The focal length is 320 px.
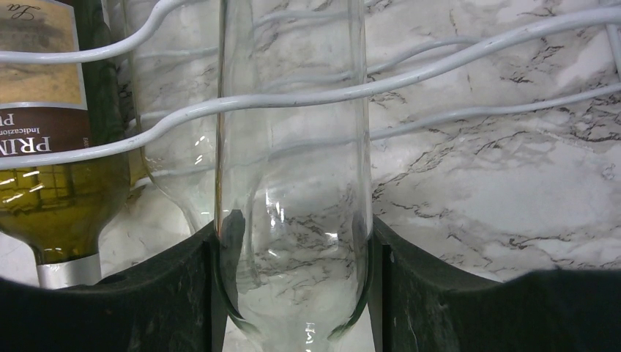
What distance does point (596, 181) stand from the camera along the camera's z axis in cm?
17.3

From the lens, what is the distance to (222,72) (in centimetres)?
19.9

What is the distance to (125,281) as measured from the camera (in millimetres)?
71

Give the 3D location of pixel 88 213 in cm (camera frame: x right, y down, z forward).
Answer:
(-12.5, 2.0, 17.5)

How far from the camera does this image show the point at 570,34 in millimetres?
177

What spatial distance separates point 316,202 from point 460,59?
0.121m

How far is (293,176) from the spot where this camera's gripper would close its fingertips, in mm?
41

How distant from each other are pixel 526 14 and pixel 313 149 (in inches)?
5.77

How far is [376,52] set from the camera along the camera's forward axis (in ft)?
0.650

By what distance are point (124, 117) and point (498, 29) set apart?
253 mm

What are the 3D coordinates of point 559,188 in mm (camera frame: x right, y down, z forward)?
(139, 6, 176)

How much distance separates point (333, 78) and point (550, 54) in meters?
0.124

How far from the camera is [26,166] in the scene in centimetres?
15.4

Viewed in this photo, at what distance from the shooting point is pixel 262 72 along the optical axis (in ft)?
0.645

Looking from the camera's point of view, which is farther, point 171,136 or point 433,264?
point 171,136

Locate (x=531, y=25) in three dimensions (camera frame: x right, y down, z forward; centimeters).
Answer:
(12.6, -8.8, 18.1)

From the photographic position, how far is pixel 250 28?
19.4cm

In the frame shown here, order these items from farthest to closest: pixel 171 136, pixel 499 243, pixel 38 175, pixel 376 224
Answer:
pixel 171 136 → pixel 499 243 → pixel 38 175 → pixel 376 224

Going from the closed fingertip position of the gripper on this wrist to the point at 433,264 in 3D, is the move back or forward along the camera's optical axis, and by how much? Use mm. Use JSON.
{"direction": "back", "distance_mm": 64}

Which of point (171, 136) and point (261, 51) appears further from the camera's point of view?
point (171, 136)

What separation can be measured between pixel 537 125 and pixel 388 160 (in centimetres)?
8.5

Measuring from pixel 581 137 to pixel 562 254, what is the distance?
0.066 m

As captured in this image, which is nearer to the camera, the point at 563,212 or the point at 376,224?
the point at 376,224

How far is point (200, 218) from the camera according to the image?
0.707ft

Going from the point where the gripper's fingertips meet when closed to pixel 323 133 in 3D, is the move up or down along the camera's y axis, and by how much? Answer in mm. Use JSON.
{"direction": "up", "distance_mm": 45}

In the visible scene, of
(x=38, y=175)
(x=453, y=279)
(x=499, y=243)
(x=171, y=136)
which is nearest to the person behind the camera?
(x=453, y=279)

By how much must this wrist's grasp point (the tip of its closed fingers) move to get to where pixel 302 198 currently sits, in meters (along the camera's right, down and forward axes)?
(0.000, -0.007, 0.035)
